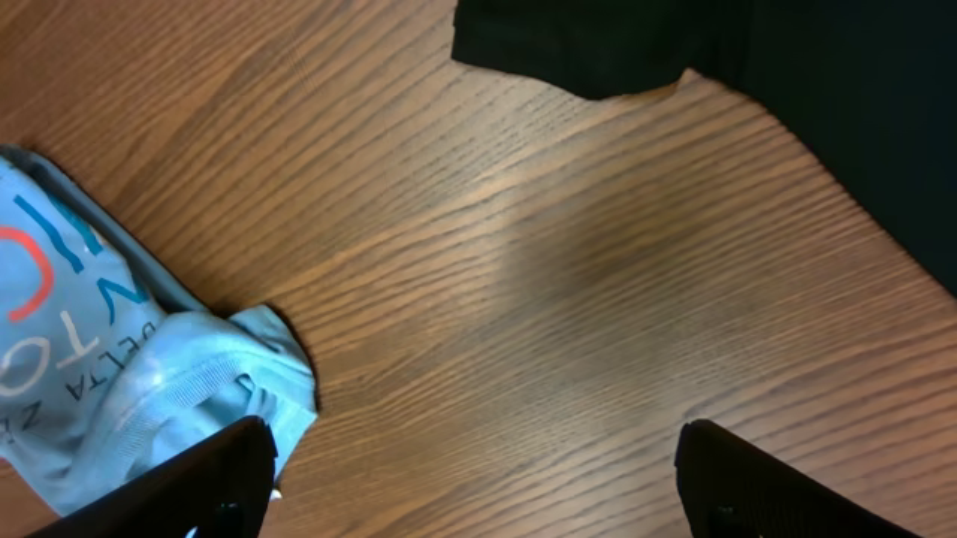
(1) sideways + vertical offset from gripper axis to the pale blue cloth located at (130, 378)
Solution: Move the gripper 21.2 cm to the left and 11.4 cm down.
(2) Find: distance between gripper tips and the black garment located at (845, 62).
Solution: I estimate 24.0 cm.
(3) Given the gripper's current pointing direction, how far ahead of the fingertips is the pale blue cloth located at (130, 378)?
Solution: The pale blue cloth: 16.6 cm.
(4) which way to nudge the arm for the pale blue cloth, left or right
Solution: Pretty sure it's left.
